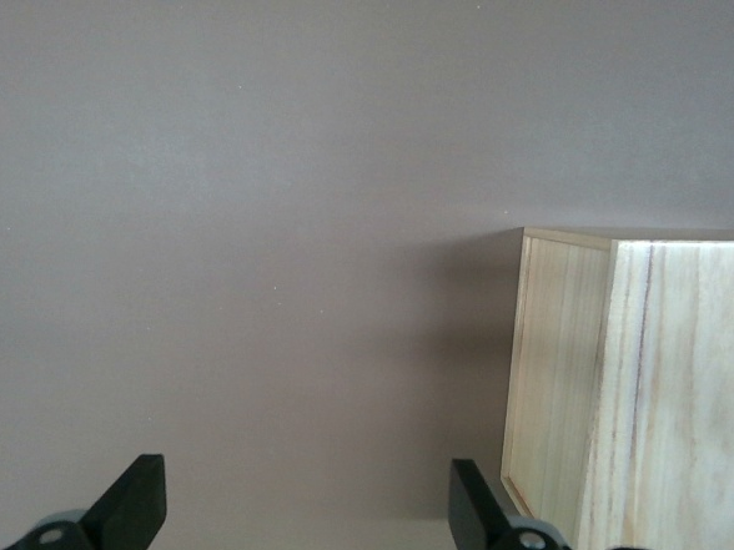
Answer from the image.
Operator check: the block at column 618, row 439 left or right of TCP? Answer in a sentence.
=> With respect to the fingers, the block at column 618, row 439 is located on the right.
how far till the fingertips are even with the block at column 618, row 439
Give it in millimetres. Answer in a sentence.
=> The along-axis distance from the fingertips to the block at column 618, row 439 works out to 258 millimeters.
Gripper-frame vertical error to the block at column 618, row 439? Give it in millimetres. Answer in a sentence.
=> The gripper's vertical error to the block at column 618, row 439, expressed in its own frame, is 81 millimeters down.
